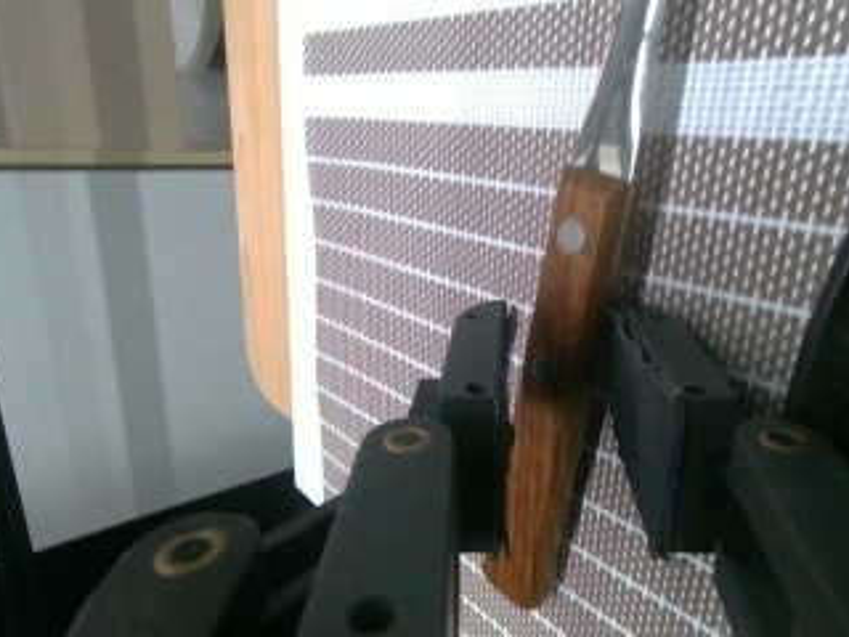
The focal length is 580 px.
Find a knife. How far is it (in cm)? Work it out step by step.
Pixel: (555, 410)
Edge pixels: (536, 293), (609, 306)
Size in the image = √((609 - 536)² + (306 - 293)²) = 74 px
Real size ≈ 1.2 cm
Depth = focal length × real size / size in the image = 580 × 1.2 / 74 = 9.4 cm
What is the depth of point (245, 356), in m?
1.195
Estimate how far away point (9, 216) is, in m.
0.916
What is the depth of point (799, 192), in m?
0.084
